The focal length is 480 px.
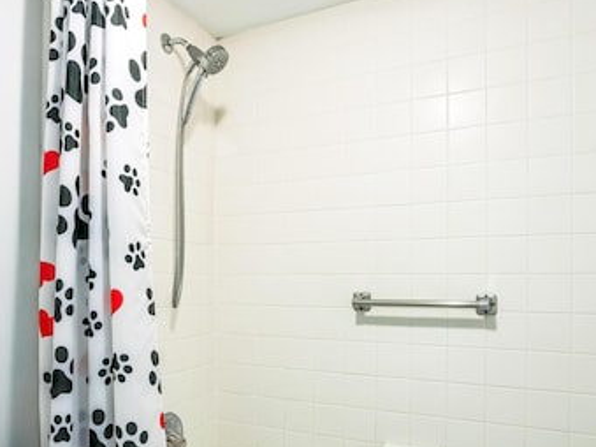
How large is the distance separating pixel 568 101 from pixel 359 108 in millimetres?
615

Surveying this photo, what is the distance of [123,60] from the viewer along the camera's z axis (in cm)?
110

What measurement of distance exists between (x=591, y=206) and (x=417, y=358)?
0.66 m

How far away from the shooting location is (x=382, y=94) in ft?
5.67

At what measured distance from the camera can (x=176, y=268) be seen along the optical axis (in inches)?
64.0

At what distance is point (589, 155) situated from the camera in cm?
148

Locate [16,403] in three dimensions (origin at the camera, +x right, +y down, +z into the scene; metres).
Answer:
(-0.68, 0.43, 1.05)

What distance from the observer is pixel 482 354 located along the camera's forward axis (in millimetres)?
1511

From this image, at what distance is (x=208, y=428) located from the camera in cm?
176

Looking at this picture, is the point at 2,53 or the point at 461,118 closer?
the point at 2,53

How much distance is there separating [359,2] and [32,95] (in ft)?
3.80

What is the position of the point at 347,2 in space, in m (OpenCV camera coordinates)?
(0.16, -0.76, 1.82)

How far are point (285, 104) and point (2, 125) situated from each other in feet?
3.34

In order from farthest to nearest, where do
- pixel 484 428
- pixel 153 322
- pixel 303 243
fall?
pixel 303 243
pixel 484 428
pixel 153 322

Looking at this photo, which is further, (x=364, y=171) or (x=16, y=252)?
(x=364, y=171)

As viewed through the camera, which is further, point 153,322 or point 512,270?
point 512,270

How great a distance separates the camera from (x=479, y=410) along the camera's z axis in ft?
4.89

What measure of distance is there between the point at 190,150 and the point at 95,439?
1.13 meters

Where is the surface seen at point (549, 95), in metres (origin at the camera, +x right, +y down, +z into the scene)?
(0.72, -0.36, 1.54)

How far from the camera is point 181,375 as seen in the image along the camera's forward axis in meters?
1.66

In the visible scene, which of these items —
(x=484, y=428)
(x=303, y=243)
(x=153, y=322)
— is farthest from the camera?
(x=303, y=243)

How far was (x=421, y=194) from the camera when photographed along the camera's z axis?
5.37 feet

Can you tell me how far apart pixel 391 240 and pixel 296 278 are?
367 millimetres
